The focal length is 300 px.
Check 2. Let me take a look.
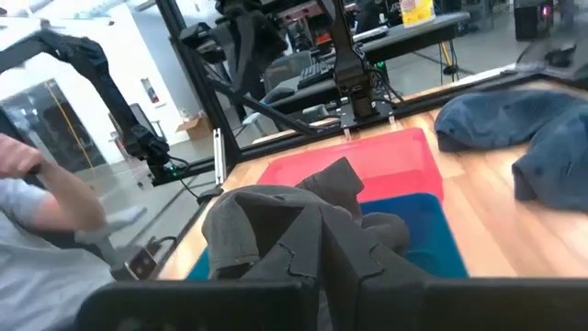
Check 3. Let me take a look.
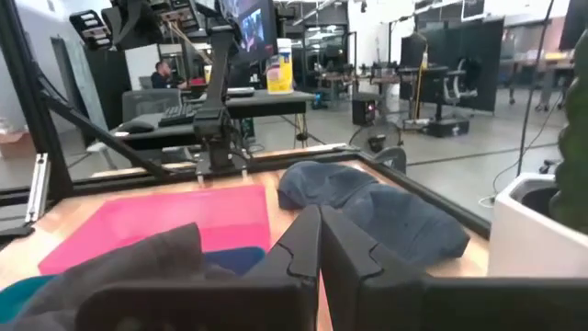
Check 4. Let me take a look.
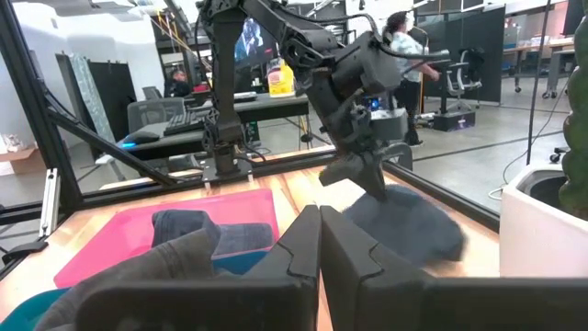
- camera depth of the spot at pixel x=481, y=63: 4.31 m.
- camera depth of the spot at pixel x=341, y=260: 0.07 m.
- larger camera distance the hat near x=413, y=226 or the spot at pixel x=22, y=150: The spot at pixel x=22, y=150.
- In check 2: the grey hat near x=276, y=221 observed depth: 0.12 m.
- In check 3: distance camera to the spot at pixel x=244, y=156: 0.78 m.
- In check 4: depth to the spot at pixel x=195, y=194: 0.70 m.
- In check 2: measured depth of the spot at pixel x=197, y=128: 4.42 m.
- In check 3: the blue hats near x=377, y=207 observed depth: 0.44 m.
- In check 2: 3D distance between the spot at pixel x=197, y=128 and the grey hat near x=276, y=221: 4.56 m.
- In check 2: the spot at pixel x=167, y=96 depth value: 4.35 m.
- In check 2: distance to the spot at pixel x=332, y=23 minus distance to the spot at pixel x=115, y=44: -3.74 m.
